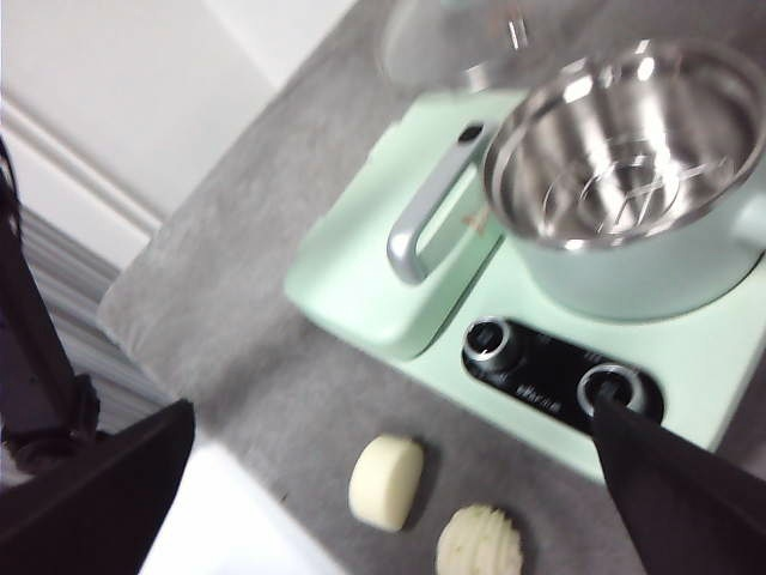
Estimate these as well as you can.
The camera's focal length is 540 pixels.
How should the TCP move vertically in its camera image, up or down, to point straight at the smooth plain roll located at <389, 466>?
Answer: down
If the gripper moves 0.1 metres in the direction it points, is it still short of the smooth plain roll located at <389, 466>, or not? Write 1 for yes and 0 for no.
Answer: 1
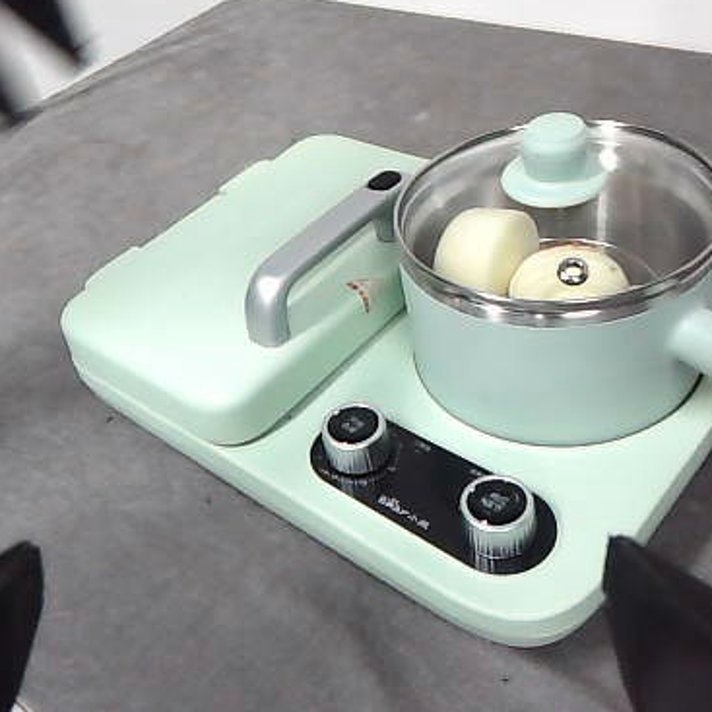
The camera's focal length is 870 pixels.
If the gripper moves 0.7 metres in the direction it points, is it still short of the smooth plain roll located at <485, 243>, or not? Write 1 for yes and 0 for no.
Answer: 0
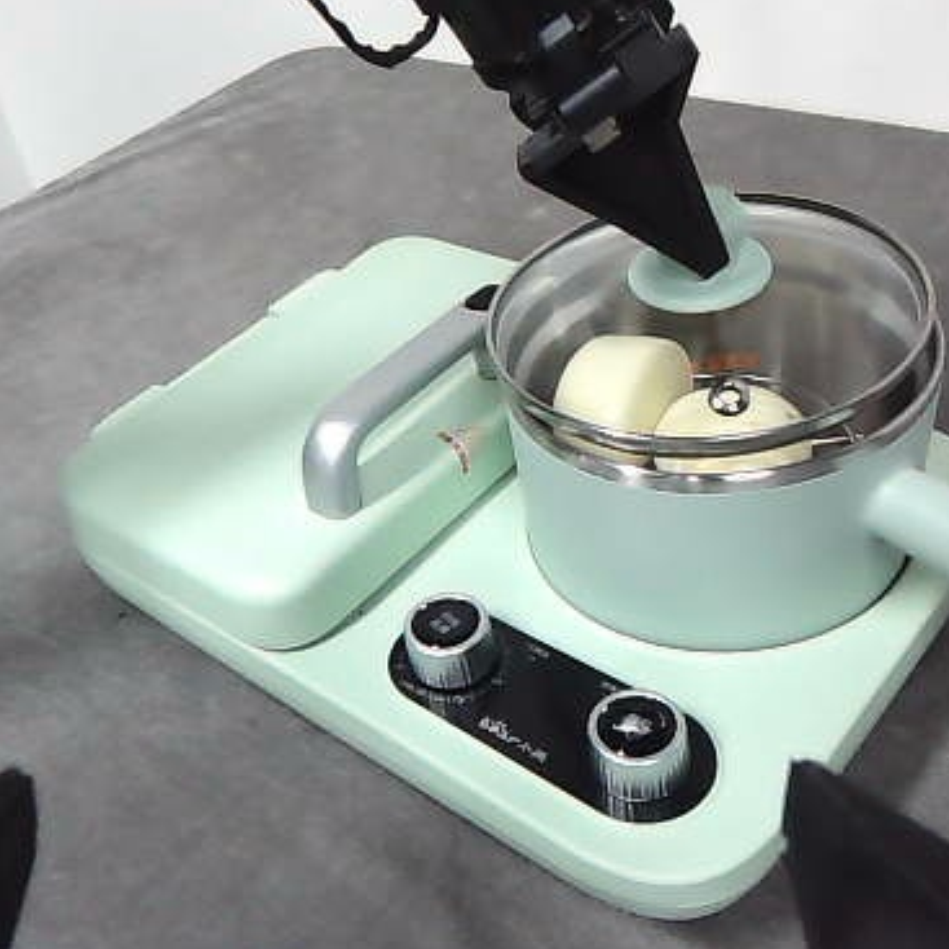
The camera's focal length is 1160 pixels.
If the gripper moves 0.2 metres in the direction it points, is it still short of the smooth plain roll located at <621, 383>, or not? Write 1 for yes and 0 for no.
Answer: 1
